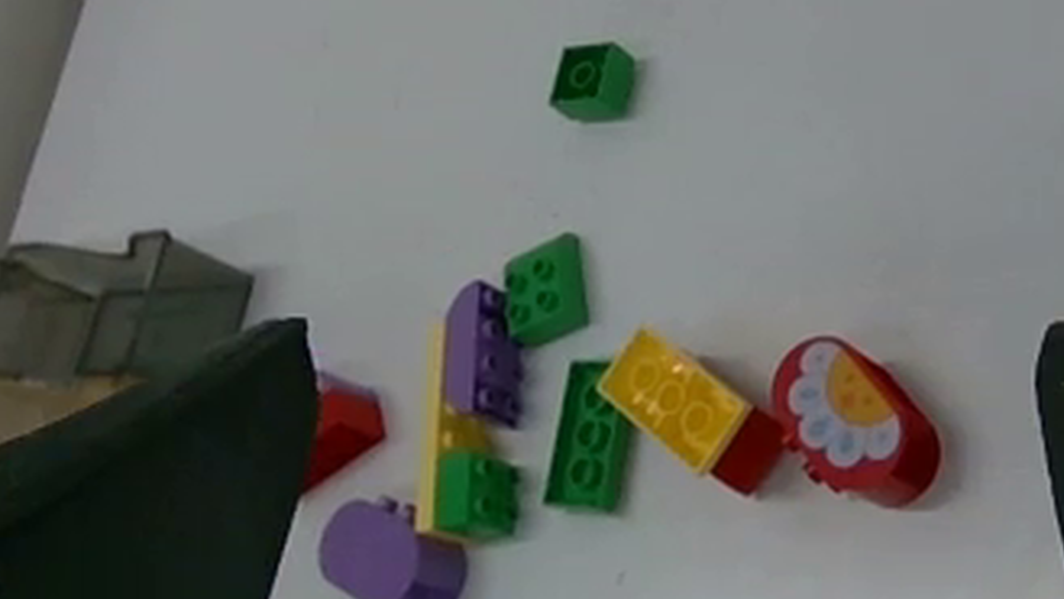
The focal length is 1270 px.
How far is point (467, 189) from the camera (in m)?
0.649
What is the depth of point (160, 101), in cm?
84.7
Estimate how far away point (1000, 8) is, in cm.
52.1
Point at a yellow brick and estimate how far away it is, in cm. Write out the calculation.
Location: (661, 386)
Opposite edges: (647, 433), (700, 367)
Span in pixels = √((700 - 647)² + (433 - 367)²) = 85 px
True span ≈ 3.2 cm
Depth = focal length × true span / span in pixels = 1270 × 3.2 / 85 = 47.8 cm
